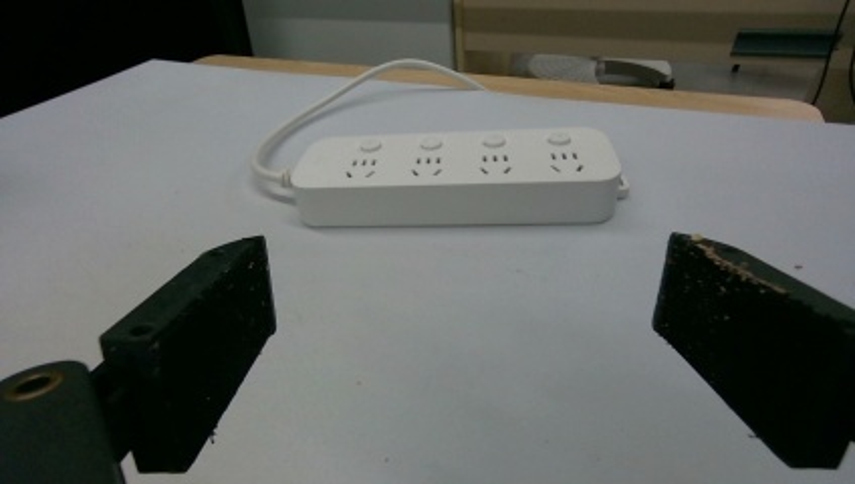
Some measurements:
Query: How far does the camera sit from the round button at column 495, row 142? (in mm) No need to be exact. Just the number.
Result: 287
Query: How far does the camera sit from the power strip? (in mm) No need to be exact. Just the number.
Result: 257
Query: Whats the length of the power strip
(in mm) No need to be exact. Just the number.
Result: 200
